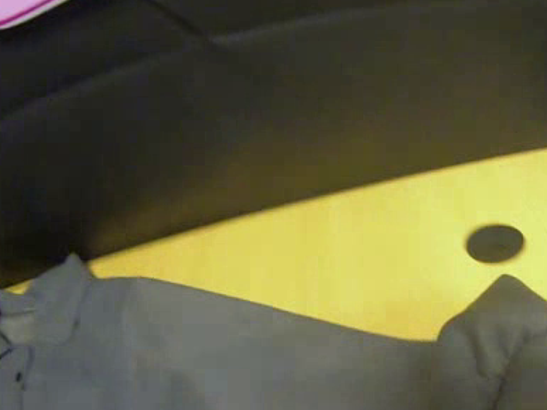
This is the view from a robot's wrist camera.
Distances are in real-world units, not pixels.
the spot at pixel [458, 274] to the spot at pixel [499, 41] dist	202mm
closer: the spot at pixel [192, 161] or the spot at pixel [499, 41]	The spot at pixel [499, 41]
lens-to-spot at pixel [147, 82] distance	310mm
farther item, the spot at pixel [233, 71] vs the spot at pixel [375, 157]	The spot at pixel [375, 157]
the spot at pixel [458, 274] range from camera	307mm
the spot at pixel [375, 157]–the spot at pixel [233, 71] distance	155mm
camera depth of the spot at pixel [486, 135]	364mm
the spot at pixel [192, 161] ↔ the spot at pixel [486, 135] distance	255mm
